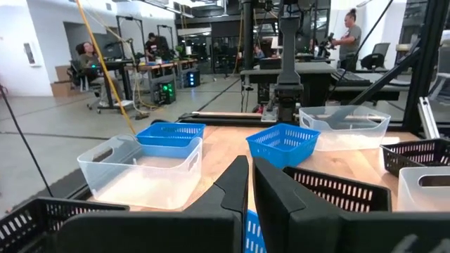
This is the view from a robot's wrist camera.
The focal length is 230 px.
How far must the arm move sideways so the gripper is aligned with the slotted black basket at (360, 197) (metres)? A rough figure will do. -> Right by 0.18 m.
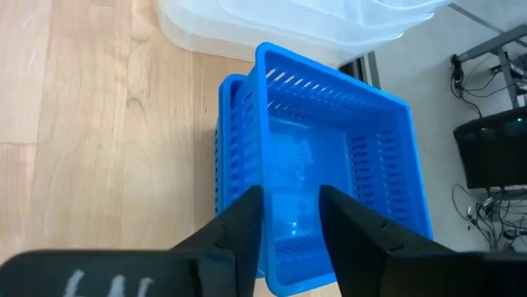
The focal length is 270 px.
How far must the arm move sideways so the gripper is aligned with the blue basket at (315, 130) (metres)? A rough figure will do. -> Right by 0.03 m.
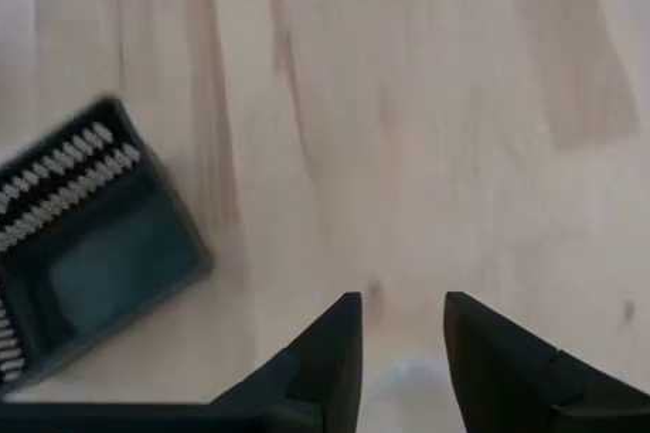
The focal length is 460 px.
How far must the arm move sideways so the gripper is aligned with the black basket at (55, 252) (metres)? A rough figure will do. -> Left by 0.20 m.
